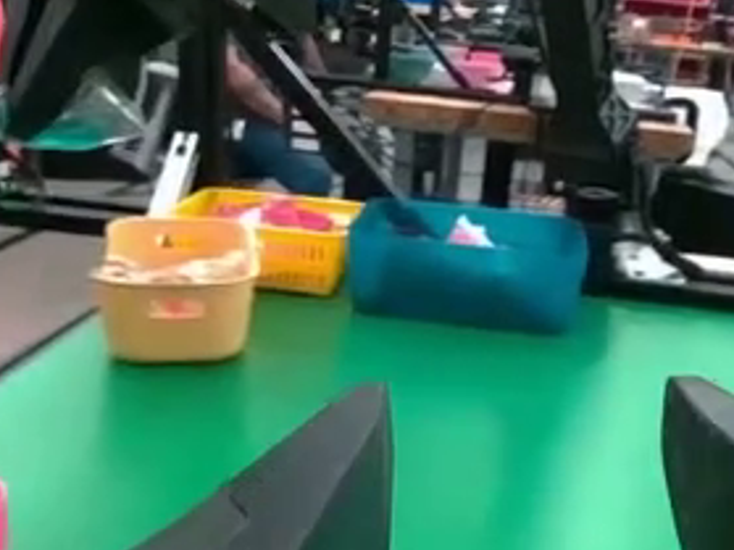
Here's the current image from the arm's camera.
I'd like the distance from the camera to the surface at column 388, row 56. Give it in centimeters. 235.6 cm.
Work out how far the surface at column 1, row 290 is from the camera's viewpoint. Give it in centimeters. 275.6 cm.
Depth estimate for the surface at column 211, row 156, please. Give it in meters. 0.825 m.
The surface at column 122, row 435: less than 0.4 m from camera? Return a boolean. False
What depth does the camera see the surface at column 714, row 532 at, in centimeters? 8.6 cm.
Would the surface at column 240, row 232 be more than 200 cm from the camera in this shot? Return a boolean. False
